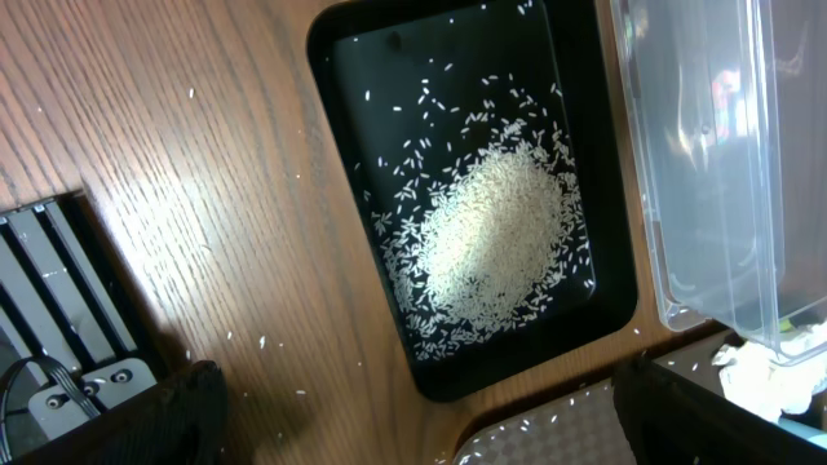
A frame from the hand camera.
Compared with the fingertips, the black tray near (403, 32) sits off to the side by 9 millimetres left.
The black tray appears at a camera distance of 281 millimetres.
To line the gripper up with the black tray in its own frame, it must move 70 millimetres up.
